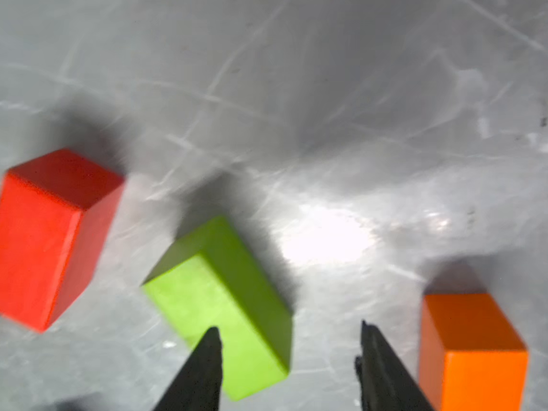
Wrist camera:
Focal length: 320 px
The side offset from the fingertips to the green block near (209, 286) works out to 2.5 centimetres to the left.
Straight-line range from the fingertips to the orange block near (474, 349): 7.8 centimetres.
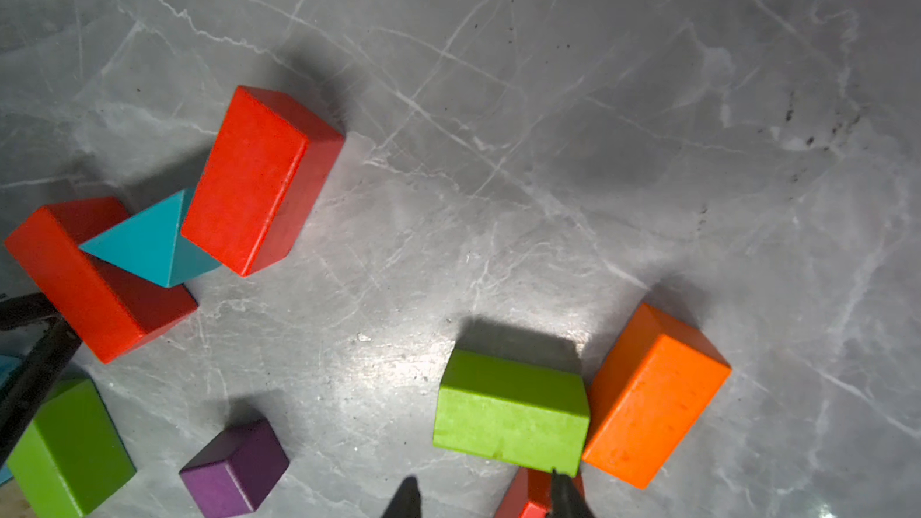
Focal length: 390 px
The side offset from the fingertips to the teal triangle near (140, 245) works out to 13.1 centimetres to the left.
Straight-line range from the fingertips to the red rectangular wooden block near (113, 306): 16.9 centimetres.
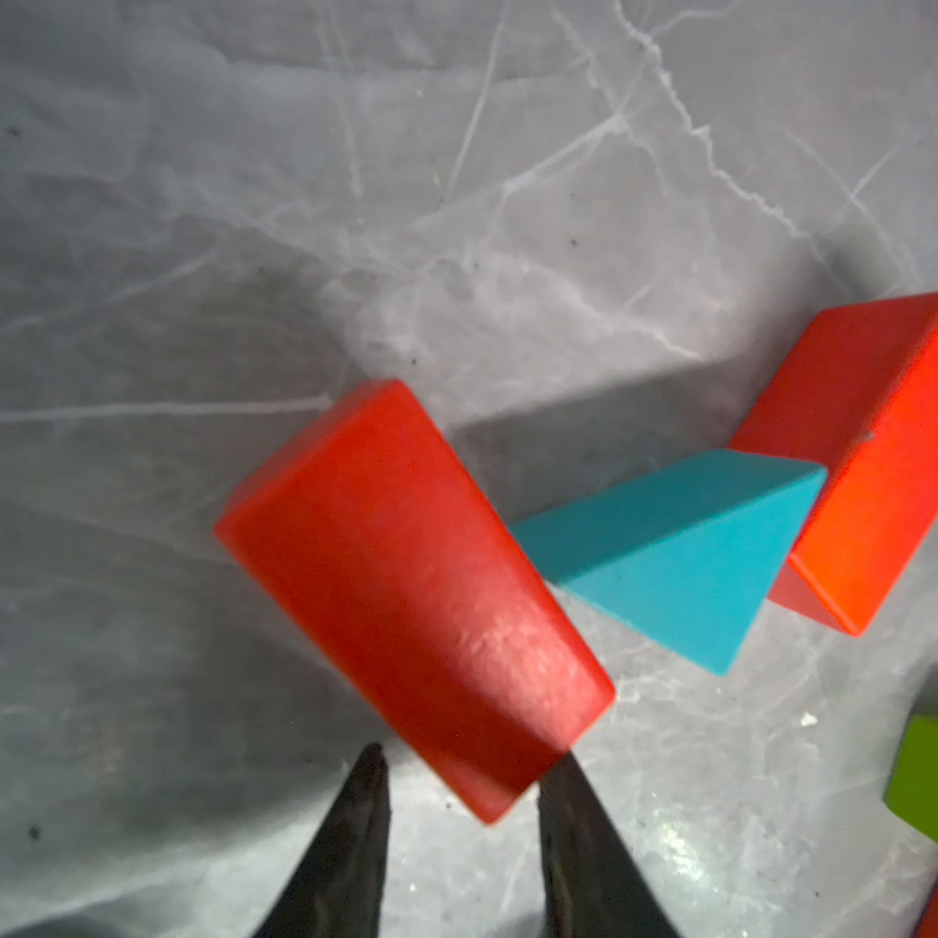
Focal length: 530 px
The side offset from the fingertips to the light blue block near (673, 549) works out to 3.1 centimetres to the right.
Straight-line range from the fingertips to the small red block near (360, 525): 5.4 centimetres.
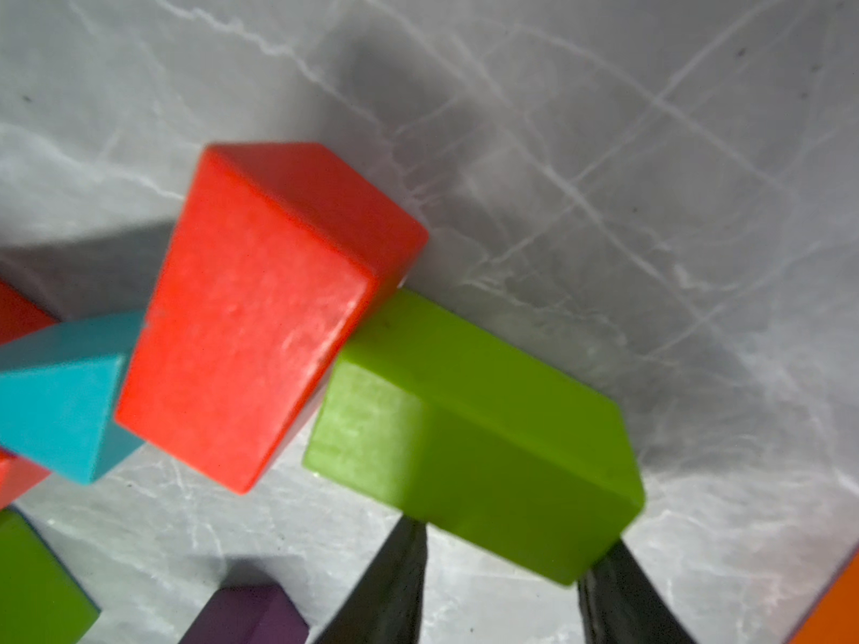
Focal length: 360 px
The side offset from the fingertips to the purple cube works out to 8.8 centimetres to the left.
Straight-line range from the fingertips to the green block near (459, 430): 4.3 centimetres.
